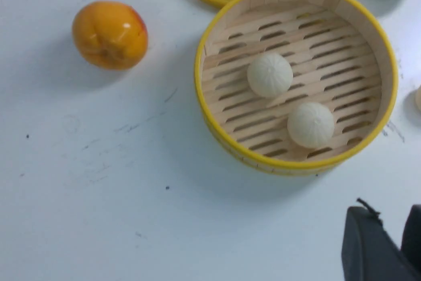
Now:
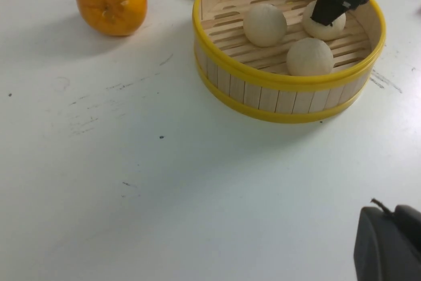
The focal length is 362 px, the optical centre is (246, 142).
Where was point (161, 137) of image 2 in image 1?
[167, 187]
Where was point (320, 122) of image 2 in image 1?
[316, 175]
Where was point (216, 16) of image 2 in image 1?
[221, 49]
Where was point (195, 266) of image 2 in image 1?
out of view
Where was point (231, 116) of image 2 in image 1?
[231, 167]
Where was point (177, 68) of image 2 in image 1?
[181, 105]
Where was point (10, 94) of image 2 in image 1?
[27, 136]
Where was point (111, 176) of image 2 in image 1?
[123, 230]
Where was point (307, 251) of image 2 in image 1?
out of view
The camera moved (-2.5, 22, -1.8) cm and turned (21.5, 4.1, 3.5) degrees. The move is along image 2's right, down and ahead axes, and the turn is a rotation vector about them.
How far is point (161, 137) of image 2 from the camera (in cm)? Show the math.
In image 1: (167, 187)
Lens distortion: small
Without the rotation = (167, 187) rotated by (-21.5, -4.1, -3.5) degrees = (134, 349)
Shift in y = 349 − 137 = 212 px
Pixels from centre = 349 − 142 = 207 px
Depth = (focal length × move down − pixels from centre × move ahead) ÷ shift = (362 × 22 − 207 × (-1.8)) ÷ 212 = (7964 − (-372.6)) ÷ 212 = 8336.6 ÷ 212 = 39.3 cm
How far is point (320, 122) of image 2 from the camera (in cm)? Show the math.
In image 1: (316, 175)
Lens distortion: small
Without the rotation = (316, 175) rotated by (-21.5, -4.1, -3.5) degrees = (302, 318)
Shift in y = 318 − 122 = 196 px
Pixels from centre = 318 − 142 = 176 px
Depth = (focal length × move down − pixels from centre × move ahead) ÷ shift = (362 × 22 − 176 × (-1.8)) ÷ 196 = (7964 − (-316.8)) ÷ 196 = 8280.8 ÷ 196 = 42.2 cm
